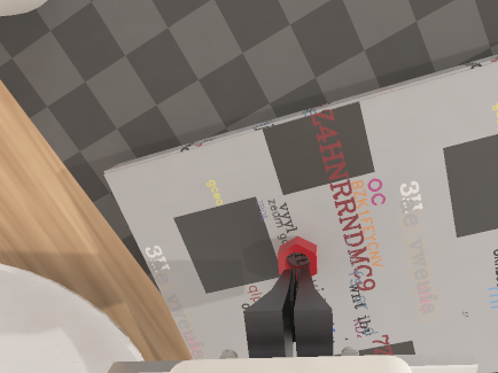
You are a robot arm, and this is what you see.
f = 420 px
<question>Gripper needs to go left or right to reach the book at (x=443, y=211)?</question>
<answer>Right, I think.</answer>
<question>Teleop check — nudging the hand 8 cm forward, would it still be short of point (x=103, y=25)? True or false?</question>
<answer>false</answer>
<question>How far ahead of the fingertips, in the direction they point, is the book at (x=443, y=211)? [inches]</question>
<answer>0.5 in along the approach axis.</answer>
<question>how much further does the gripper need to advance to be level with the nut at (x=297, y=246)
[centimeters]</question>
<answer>Still 0.7 cm.</answer>
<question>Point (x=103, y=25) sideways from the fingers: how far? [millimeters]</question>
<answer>From here, 75 mm to the left.</answer>
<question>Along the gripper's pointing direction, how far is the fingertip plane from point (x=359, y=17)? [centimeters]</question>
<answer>About 3.0 cm along the axis.</answer>
